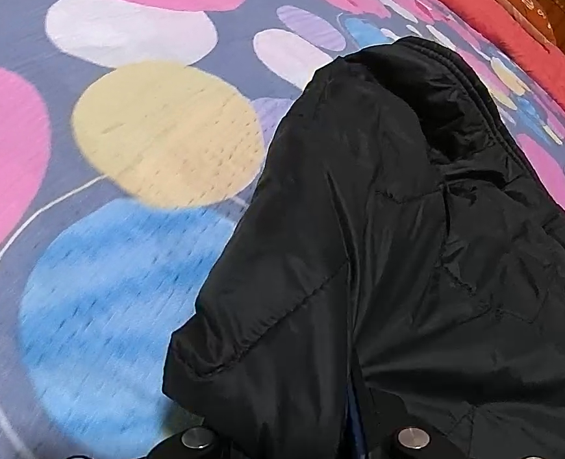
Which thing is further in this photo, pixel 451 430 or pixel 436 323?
pixel 436 323

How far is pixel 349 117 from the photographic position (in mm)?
183

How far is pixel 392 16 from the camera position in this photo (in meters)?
0.589

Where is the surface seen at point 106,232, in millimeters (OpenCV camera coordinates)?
(-69, 0, 146)

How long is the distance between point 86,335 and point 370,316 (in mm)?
97

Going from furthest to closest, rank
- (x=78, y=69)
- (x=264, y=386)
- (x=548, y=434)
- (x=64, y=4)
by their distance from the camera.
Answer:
(x=64, y=4) → (x=78, y=69) → (x=548, y=434) → (x=264, y=386)

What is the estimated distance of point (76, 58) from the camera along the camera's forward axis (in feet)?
0.627

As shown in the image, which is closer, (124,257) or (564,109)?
(124,257)

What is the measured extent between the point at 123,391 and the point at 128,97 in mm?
147

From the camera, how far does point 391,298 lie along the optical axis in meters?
0.139

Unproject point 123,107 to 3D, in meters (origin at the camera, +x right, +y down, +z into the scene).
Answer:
(-0.081, -0.063, 0.187)

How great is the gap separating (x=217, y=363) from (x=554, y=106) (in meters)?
1.363

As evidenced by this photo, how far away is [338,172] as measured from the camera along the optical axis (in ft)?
0.496

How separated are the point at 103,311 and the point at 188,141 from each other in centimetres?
9.8

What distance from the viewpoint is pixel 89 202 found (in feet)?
0.490

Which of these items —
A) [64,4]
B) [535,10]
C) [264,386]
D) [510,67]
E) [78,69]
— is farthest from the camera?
[535,10]

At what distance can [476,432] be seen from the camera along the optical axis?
0.409ft

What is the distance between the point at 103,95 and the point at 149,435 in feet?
0.530

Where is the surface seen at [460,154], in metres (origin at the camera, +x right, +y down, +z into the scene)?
(0.113, -0.050, 0.235)

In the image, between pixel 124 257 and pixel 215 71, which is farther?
pixel 215 71

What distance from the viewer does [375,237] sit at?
0.146 m

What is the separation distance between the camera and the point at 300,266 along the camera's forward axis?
111mm

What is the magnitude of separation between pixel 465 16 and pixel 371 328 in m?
1.359
